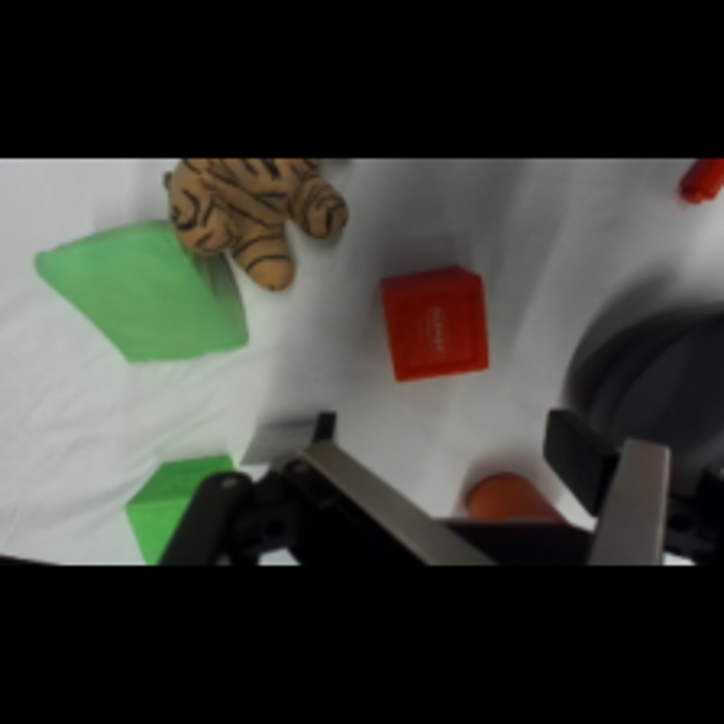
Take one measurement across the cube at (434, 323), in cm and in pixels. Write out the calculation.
Physical size ≈ 5.4 cm
Edge pixels: (389, 330), (482, 316)
Apparent size = √((482 - 389)² + (330 - 316)²) = 94 px
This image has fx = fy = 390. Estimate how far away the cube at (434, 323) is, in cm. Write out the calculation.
Depth = focal length · physical size / apparent size = 390 · 5.4 / 94 = 22.4 cm
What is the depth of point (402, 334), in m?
0.23
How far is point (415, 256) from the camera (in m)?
0.26
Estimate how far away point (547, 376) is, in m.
0.29
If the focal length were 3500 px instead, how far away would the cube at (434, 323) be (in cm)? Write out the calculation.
Depth = focal length · physical size / apparent size = 3500 · 5.4 / 94 = 201.1 cm
